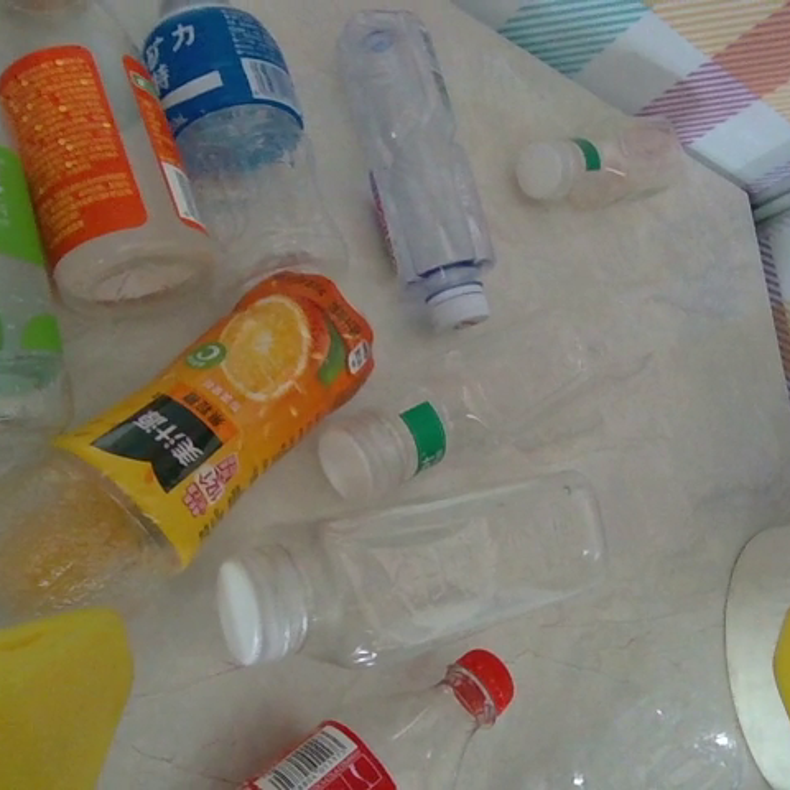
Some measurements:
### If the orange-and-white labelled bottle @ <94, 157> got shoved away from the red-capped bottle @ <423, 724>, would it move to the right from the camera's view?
No

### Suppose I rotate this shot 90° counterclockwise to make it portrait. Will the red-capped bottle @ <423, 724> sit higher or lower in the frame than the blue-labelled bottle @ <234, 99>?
Higher

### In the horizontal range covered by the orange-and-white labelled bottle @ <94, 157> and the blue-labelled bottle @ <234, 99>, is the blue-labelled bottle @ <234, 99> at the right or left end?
Right

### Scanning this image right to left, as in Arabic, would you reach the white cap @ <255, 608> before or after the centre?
After

